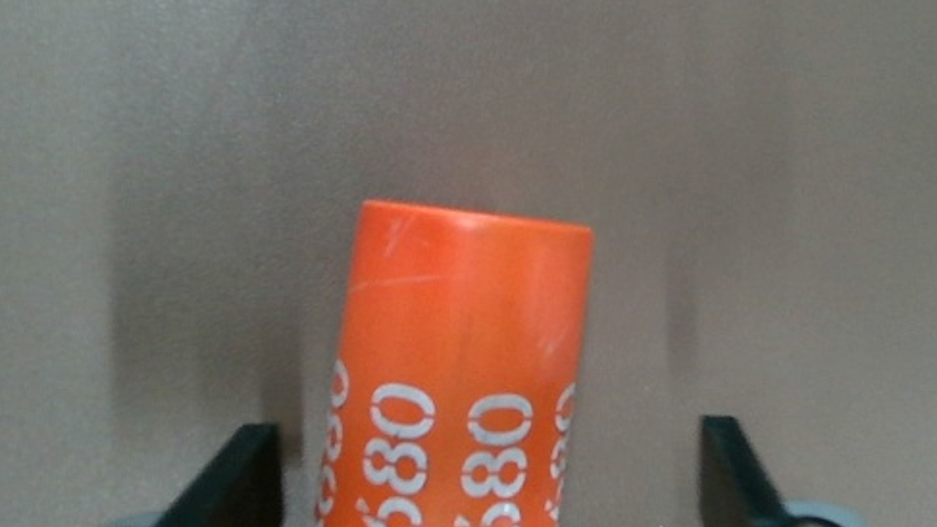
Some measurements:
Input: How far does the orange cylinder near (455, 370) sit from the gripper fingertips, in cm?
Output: 4.7
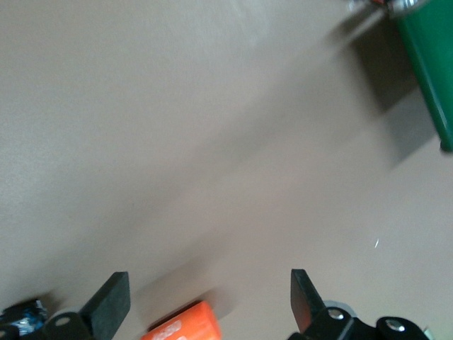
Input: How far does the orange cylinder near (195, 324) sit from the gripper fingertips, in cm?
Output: 17.0
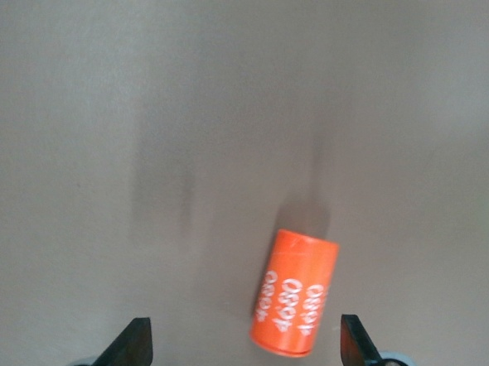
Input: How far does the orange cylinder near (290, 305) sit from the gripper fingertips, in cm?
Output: 5.5
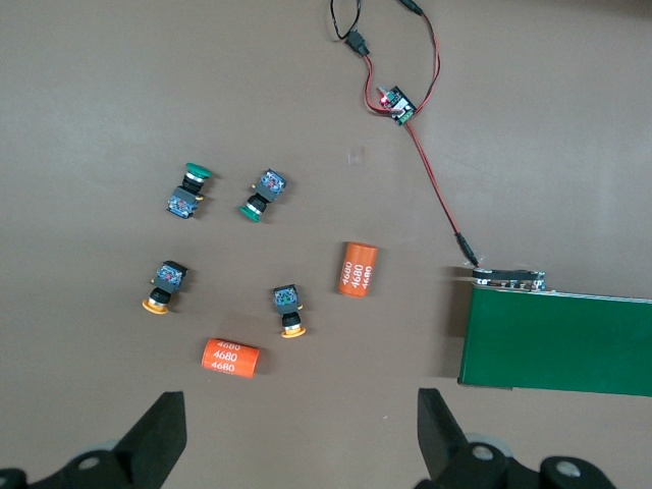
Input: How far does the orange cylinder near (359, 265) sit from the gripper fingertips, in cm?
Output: 43.2
